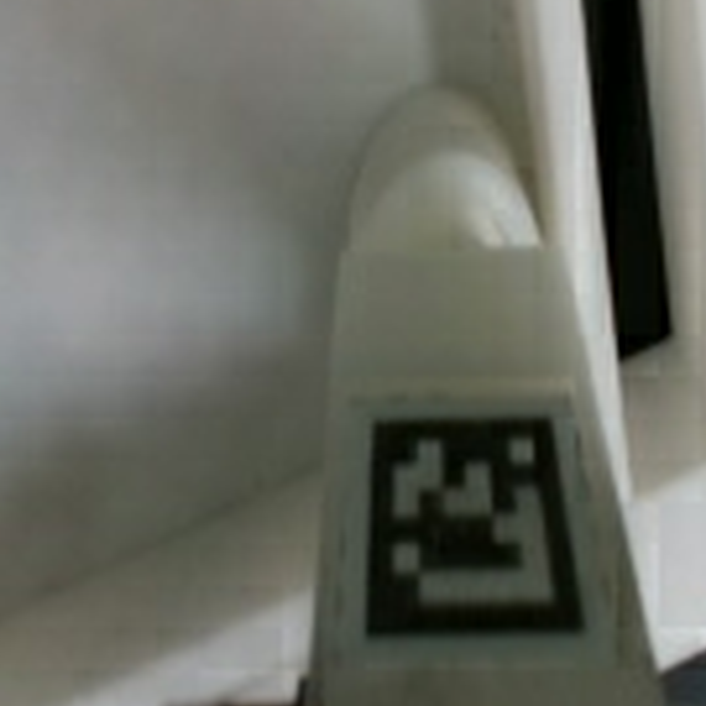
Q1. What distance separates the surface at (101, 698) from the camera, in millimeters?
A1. 144 mm.

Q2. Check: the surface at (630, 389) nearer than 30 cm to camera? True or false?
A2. True.

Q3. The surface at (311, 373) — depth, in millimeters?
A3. 157 mm.

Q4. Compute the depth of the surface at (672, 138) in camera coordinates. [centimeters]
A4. 13.5 cm.

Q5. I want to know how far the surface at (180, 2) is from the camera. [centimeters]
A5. 14.2 cm.

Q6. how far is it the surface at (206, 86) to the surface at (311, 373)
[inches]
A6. 1.4 in.

